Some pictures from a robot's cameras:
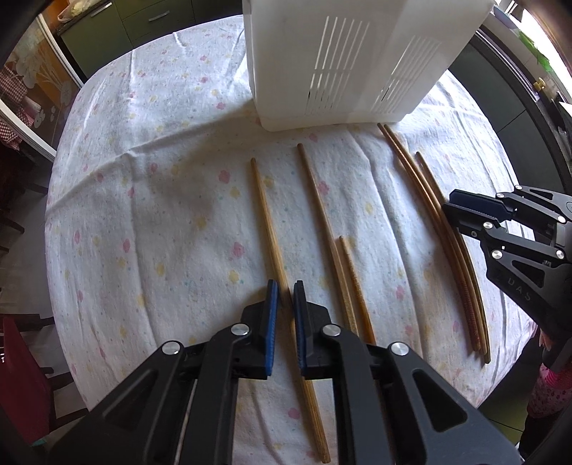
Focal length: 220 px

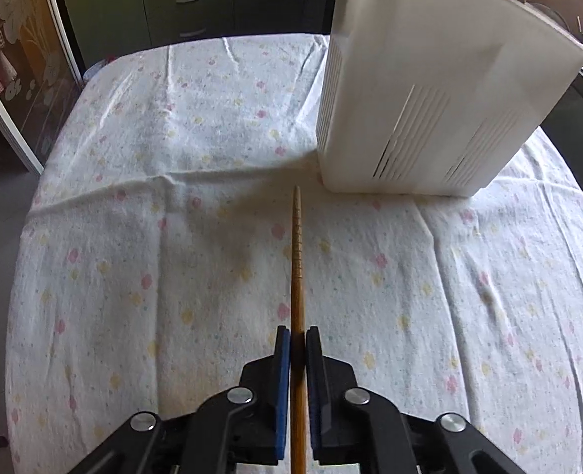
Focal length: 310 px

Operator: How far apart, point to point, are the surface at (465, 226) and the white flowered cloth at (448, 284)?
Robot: 0.052 meters
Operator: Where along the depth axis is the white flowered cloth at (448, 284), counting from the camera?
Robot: 0.180 meters
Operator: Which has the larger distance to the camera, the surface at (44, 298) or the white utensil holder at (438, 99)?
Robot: the surface at (44, 298)
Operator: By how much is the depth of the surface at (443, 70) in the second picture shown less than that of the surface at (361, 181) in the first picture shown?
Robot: 0.030 meters
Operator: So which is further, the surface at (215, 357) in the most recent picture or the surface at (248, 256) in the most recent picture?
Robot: the surface at (248, 256) in the most recent picture
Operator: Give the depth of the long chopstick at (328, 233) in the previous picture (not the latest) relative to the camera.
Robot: 0.137 meters
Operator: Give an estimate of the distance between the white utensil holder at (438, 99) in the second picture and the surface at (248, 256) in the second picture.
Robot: 0.137 meters
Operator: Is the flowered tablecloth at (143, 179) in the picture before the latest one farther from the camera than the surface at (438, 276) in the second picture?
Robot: nope
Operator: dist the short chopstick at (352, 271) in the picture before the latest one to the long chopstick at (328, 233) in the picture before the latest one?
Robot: 0.029 meters
